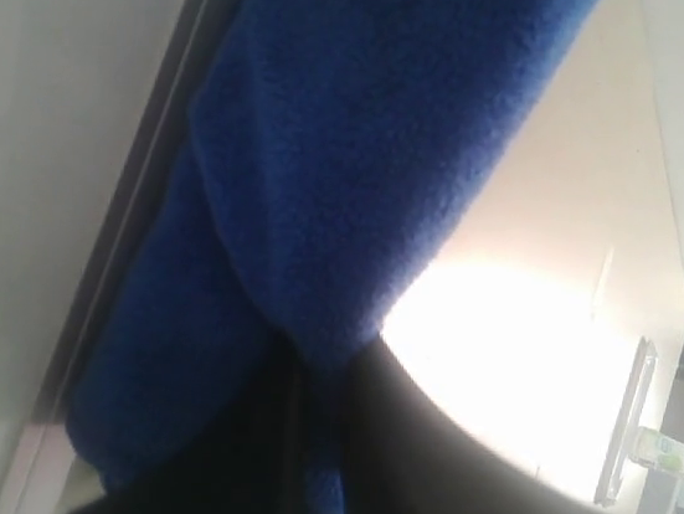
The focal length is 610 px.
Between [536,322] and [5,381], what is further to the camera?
[536,322]

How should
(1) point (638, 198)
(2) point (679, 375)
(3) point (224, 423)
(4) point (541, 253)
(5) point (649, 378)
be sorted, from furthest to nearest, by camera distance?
1. (2) point (679, 375)
2. (5) point (649, 378)
3. (1) point (638, 198)
4. (4) point (541, 253)
5. (3) point (224, 423)

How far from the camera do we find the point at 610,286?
24.33 inches

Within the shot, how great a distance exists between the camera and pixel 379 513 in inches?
2.59

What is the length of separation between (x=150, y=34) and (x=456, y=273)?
20.5 cm

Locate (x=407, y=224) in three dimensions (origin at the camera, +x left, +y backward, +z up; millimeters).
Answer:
(-11, -107, 6)

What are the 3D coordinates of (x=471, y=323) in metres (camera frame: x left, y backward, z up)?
(-0.070, -0.334, -0.036)

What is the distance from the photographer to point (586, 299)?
54.9cm

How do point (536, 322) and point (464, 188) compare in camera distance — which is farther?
point (536, 322)

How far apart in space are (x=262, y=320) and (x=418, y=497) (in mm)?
60

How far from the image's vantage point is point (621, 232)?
0.60 meters

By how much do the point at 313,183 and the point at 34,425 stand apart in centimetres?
8.1

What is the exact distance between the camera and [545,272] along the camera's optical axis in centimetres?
42.6

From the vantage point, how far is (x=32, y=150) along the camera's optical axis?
4.63 inches

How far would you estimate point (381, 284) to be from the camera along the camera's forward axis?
0.349 feet

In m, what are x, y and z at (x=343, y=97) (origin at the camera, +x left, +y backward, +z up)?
(0.000, -0.108, 0.028)

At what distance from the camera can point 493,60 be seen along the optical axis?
105 mm

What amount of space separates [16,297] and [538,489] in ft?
0.34

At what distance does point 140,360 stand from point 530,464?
1.534 feet

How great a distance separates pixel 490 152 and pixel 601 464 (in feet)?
2.89

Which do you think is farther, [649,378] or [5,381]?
[649,378]

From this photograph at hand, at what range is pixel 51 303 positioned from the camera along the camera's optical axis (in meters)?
0.13

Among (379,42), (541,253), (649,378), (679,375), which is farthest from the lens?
(679,375)
